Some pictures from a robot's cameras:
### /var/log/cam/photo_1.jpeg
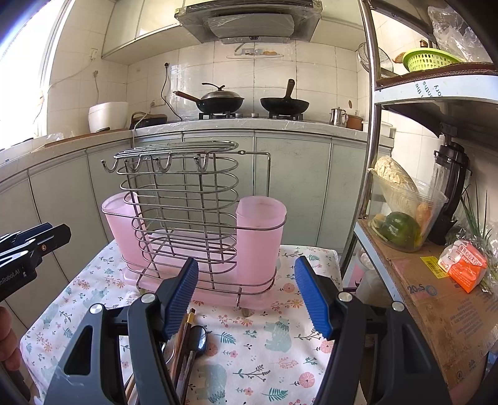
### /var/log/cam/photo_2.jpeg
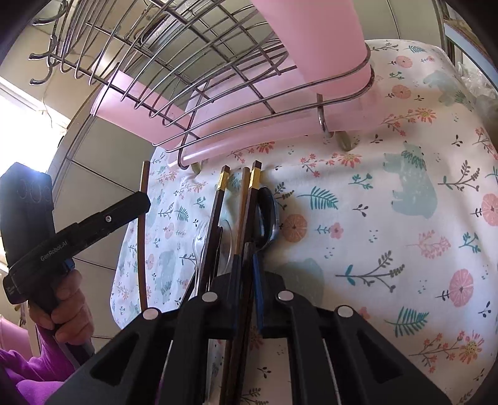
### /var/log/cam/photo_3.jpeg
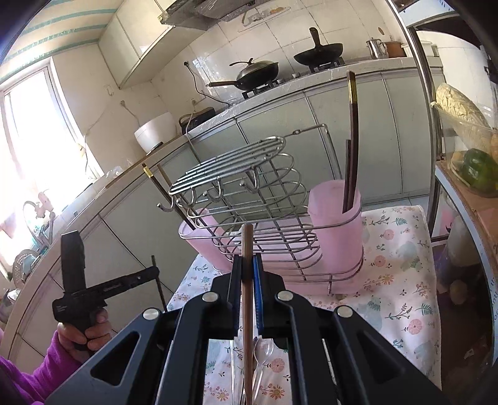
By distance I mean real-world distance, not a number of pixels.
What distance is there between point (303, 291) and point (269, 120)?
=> about 83.9 cm
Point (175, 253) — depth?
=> about 96.4 cm
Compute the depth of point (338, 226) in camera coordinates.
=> about 16.9 cm
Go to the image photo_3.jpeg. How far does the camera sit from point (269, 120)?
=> about 87.6 cm
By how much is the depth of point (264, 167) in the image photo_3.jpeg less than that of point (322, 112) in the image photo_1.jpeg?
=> 18.5 cm
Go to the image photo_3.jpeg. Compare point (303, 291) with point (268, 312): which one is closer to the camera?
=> point (268, 312)
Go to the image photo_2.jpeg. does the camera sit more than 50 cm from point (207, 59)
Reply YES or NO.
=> YES
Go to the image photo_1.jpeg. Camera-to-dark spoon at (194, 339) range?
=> about 20.8 cm
